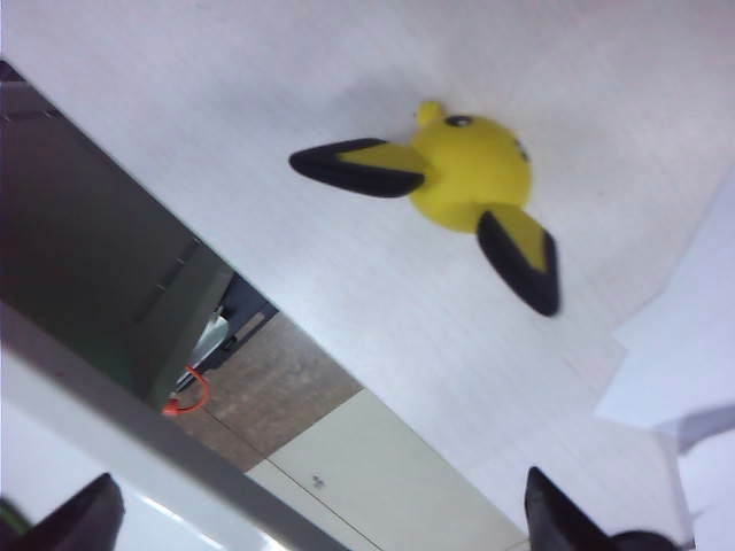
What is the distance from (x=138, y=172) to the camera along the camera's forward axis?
0.584ft

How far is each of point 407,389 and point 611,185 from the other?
0.351 ft

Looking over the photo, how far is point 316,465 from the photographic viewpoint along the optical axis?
132.9 cm

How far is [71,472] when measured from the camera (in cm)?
24.9

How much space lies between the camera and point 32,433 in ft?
0.78

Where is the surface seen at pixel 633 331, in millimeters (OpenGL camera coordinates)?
(96, -21, -194)

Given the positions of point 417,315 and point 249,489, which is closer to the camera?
point 417,315

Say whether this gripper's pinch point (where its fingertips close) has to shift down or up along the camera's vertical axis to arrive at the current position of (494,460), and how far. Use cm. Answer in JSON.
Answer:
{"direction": "down", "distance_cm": 4.3}

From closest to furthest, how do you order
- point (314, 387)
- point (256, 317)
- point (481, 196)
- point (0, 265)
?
point (481, 196) < point (0, 265) < point (256, 317) < point (314, 387)

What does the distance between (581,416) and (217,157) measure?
171mm

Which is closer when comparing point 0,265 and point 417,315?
point 417,315

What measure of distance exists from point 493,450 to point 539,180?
11.7 cm

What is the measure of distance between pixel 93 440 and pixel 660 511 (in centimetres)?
25.7

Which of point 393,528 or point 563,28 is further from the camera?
point 393,528

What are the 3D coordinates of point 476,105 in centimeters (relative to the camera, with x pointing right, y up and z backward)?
(3.2, 5.2, -16.2)

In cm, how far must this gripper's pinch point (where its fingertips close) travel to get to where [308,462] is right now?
131.7

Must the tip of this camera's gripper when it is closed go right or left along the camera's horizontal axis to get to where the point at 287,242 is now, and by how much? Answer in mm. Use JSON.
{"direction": "left", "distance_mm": 22}

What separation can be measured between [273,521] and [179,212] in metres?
0.17

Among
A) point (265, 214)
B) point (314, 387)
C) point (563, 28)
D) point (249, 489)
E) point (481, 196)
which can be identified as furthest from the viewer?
point (314, 387)

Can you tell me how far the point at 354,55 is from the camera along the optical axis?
0.519ft

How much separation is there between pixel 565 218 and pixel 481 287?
3.7 cm

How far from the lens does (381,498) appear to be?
4.482 feet

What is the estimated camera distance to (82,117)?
17.1 cm

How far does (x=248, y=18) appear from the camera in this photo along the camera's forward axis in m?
0.16

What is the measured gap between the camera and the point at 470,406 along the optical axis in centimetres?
21.3

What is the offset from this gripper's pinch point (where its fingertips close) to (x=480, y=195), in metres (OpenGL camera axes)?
(0.034, 0.056, -0.029)

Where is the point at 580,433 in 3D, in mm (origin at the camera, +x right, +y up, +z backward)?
(85, -66, -216)
